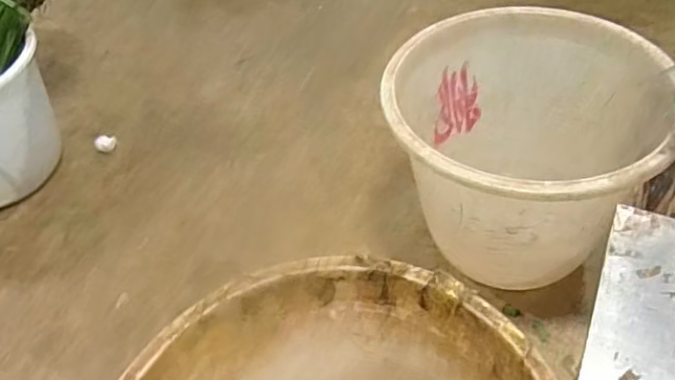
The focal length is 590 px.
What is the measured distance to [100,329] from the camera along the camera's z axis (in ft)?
5.738

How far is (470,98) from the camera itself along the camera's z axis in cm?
177.3

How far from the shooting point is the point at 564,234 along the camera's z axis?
1389 mm

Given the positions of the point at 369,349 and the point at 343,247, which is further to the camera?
the point at 343,247

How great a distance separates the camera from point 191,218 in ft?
6.597

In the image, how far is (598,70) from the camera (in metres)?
1.566

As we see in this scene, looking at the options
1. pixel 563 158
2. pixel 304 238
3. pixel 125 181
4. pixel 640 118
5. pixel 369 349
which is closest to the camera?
pixel 369 349

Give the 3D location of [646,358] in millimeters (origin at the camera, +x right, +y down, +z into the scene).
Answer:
(369, 201, 701)

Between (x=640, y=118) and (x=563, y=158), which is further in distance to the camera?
(x=563, y=158)

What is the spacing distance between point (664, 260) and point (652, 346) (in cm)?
13.3

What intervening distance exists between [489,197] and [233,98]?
1474 millimetres

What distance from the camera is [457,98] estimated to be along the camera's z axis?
175.6 cm

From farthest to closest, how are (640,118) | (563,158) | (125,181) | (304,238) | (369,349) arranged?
(125,181)
(304,238)
(563,158)
(640,118)
(369,349)

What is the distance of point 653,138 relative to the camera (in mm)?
1440

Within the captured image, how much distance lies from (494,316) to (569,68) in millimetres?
948

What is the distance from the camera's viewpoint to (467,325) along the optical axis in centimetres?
102.5

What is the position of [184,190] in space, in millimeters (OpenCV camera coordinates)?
(-542, 3, 2114)

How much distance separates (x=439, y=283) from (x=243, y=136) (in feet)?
4.728

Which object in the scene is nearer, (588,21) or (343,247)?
(588,21)

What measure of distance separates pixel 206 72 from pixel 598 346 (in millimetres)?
2193

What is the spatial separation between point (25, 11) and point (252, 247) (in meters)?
1.093

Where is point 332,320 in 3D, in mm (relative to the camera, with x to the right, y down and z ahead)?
(-10, 251, 1153)

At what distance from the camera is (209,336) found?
3.513 ft
